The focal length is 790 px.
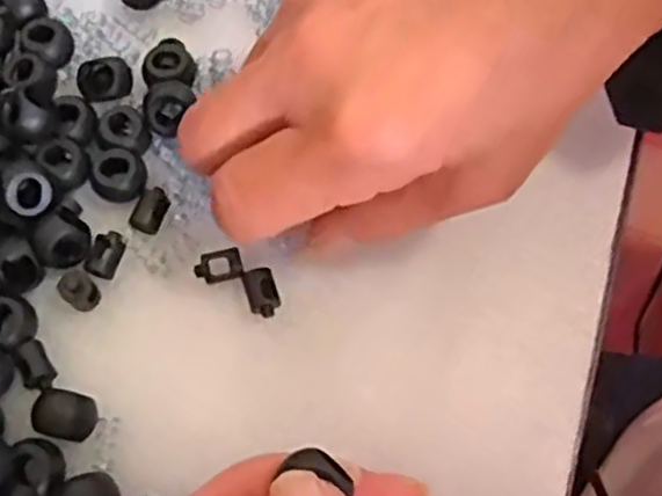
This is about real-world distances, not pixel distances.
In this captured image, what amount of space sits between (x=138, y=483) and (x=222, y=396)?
0.034 m

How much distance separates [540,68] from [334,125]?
0.167 ft

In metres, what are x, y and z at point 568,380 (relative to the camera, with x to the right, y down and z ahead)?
(0.072, 0.040, 0.241)

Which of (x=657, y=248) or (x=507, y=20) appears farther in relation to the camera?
(x=657, y=248)

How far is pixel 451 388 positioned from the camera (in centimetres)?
23.7

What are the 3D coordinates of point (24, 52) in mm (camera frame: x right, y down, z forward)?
(-102, -65, 262)

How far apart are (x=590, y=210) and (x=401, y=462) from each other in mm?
104

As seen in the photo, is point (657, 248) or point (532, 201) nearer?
point (532, 201)

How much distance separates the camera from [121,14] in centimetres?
27.8

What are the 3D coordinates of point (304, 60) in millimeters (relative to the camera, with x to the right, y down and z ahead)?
(-6, -44, 188)

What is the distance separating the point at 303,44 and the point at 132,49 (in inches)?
4.23

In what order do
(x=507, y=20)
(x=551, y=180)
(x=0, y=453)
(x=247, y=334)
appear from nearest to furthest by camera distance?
(x=507, y=20) < (x=0, y=453) < (x=247, y=334) < (x=551, y=180)

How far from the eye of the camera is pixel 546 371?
0.241 m

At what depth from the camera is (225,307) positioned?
0.244m

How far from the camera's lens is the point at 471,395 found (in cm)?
23.7

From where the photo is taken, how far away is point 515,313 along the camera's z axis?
0.246 metres

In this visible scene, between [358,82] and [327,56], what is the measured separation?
1.1 cm

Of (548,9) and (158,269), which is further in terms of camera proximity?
(158,269)

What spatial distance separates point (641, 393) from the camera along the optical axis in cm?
46.9

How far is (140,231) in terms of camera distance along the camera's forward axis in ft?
0.820

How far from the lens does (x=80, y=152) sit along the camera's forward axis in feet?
0.828

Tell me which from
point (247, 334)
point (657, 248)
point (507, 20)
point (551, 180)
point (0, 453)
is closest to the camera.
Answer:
point (507, 20)

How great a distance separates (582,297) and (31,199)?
0.172m
